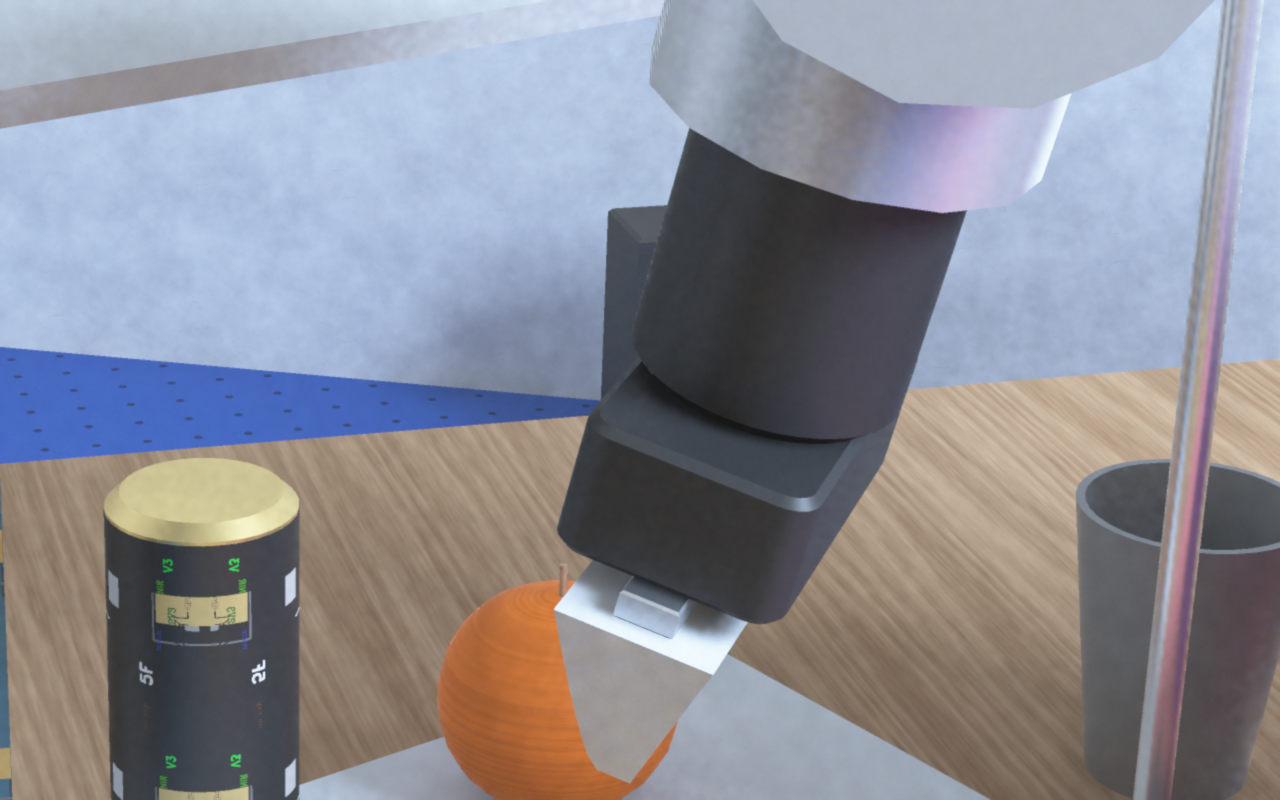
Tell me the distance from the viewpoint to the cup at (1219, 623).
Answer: 97.6 centimeters
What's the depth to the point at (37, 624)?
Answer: 109.9 centimeters
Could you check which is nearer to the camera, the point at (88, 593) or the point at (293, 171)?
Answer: the point at (88, 593)
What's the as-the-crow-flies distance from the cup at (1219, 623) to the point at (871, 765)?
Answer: 12.1 centimeters
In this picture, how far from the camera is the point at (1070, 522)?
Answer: 121.9 centimeters
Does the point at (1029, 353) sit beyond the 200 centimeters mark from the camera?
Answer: yep
